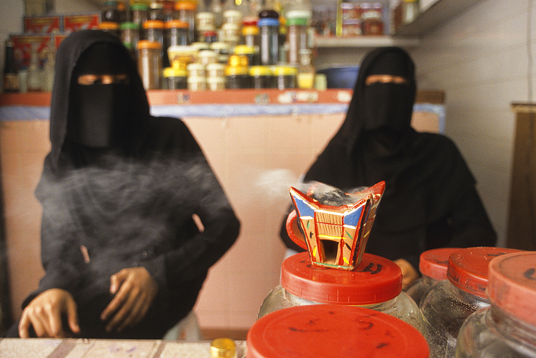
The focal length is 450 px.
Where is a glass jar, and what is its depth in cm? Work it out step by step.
Pixel: (343, 287)
Edge pixels: (281, 282), (416, 303)
Apparent size = √((416 − 281)² + (303 − 282)²) = 137 px
Physical size ≈ 14.7 cm
Depth = focal length × physical size / apparent size = 450 × 14.7 / 137 = 48.3 cm
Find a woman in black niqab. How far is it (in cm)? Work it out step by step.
Pixel: (120, 203)
Edge pixels: (105, 32), (131, 338)
Apparent size = √((131 − 105)² + (338 − 32)²) = 307 px
Physical size ≈ 69.1 cm
Depth = focal length × physical size / apparent size = 450 × 69.1 / 307 = 101.3 cm
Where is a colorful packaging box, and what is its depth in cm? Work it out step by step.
Pixel: (29, 46)
Edge pixels: (14, 54), (52, 37)
Apparent size = √((52 − 14)² + (54 − 37)²) = 42 px
Physical size ≈ 14.0 cm
Depth = focal length × physical size / apparent size = 450 × 14.0 / 42 = 150.0 cm
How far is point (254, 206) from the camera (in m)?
1.557
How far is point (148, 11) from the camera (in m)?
1.590
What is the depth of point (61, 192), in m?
1.023
